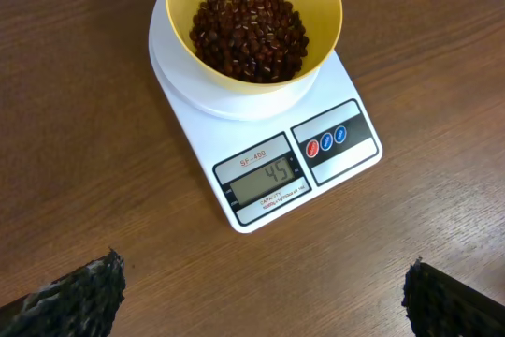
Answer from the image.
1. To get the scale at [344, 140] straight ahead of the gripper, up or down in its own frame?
down
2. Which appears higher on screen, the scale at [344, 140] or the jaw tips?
the scale at [344, 140]
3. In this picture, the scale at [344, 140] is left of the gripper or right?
right
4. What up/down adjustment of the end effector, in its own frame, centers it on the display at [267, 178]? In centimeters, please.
down 4.6 centimeters
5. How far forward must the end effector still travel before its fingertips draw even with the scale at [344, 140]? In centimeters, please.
18.2 centimeters
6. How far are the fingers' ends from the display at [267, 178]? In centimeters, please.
16.0 centimeters
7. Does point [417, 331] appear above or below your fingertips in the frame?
below
